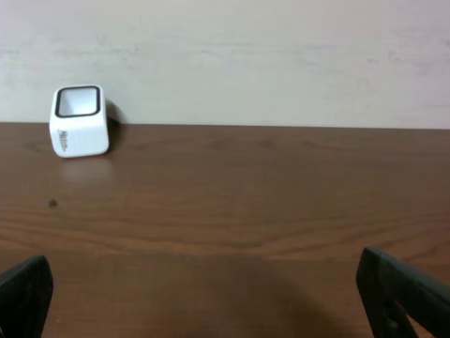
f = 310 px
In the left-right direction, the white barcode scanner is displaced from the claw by 19.1 centimetres to the left.
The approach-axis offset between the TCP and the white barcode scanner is 38.8 centimetres.
